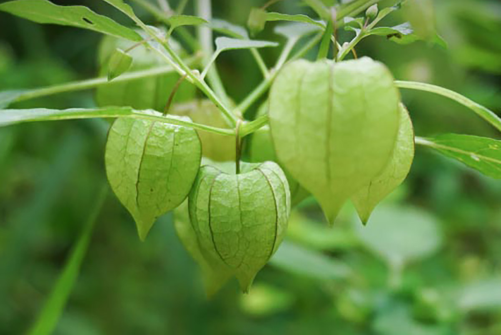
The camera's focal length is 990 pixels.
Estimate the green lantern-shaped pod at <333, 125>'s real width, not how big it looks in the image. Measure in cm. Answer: Maybe 2.5 centimetres.
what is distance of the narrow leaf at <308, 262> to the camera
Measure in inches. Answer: Close to 13.6 inches.
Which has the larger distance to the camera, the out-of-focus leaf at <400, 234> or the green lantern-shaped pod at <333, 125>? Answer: The out-of-focus leaf is further.
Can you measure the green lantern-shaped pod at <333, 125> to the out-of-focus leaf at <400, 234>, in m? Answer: Roughly 0.190 metres in a straight line.
